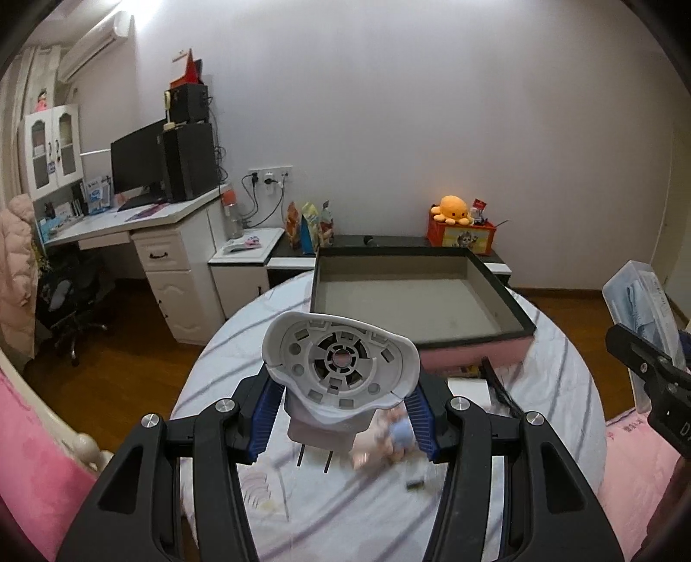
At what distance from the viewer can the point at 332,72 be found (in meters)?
1.002

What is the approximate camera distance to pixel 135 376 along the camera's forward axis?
105.5cm

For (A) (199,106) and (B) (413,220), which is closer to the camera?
(A) (199,106)

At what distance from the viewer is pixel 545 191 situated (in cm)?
119.6

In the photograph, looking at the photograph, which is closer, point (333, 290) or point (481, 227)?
point (333, 290)

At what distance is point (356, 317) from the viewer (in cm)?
38.1

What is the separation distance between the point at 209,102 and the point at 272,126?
40.0 cm

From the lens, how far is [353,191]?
1.339 metres

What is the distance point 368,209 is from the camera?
4.539 feet

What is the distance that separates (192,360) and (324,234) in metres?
0.940

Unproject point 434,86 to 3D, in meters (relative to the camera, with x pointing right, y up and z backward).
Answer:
(0.474, 0.992, -0.996)

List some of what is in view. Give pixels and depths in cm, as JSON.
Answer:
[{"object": "large open box", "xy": [509, 302], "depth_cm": 32.3}, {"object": "white plastic housing", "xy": [341, 358], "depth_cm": 9.6}, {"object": "small soft doll", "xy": [388, 436], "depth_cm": 20.5}, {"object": "round table", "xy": [557, 346], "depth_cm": 29.8}]

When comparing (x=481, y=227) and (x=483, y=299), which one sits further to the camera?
(x=481, y=227)

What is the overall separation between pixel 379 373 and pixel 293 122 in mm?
1385

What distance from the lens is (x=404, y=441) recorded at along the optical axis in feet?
0.666

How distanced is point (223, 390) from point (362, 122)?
1296 millimetres

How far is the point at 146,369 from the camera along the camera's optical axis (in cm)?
110.4

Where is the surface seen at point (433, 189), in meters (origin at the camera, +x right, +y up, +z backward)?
(0.504, 0.508, -1.295)
